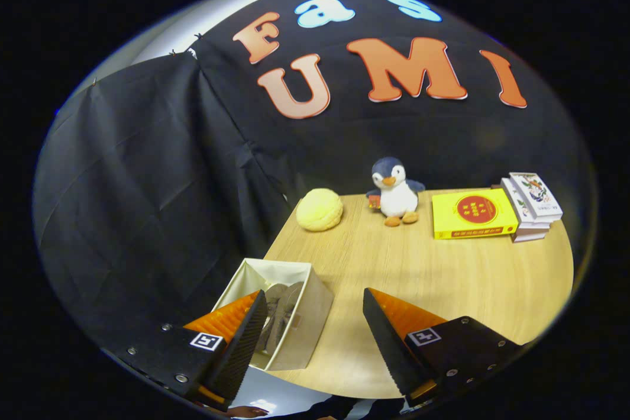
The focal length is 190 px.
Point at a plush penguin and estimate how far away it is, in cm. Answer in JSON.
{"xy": [395, 192], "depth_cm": 54.0}
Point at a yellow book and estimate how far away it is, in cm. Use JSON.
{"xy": [475, 214], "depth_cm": 40.8}
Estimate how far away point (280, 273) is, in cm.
41.8
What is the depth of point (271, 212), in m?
1.110
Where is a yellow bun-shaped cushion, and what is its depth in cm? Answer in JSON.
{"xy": [319, 209], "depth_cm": 63.6}
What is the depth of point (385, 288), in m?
0.422
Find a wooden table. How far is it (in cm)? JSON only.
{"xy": [447, 278], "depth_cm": 36.5}
